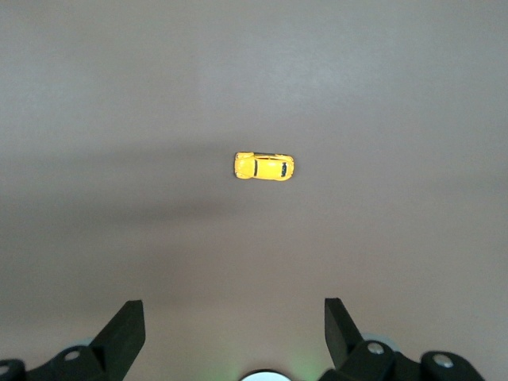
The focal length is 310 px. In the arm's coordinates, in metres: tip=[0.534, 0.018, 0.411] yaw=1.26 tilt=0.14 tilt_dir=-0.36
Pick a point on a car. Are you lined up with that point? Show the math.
Car: pixel (263, 167)
Spot straight below the gripper: (249, 168)
Error right in the picture ~ 0.026 m
Error up in the picture ~ 0.003 m
Picture right, in the arm's axes = (cos(yaw), sin(yaw)) = (cos(1.26), sin(1.26)) = (0.306, 0.952)
Picture up, in the arm's axes = (-sin(yaw), cos(yaw)) = (-0.952, 0.306)
Move = error right * picture right + error up * picture up = 0.026 * (0.306, 0.952) + 0.003 * (-0.952, 0.306) = (0.005, 0.026) m
Goal = tip + move = (0.534, 0.018) + (0.005, 0.026) = (0.539, 0.044) m
Distance to move = sqrt(0.005**2 + 0.026**2) = 0.026 m
Lined up (within 0.02 m)? 0.026 >= 0.02, so no
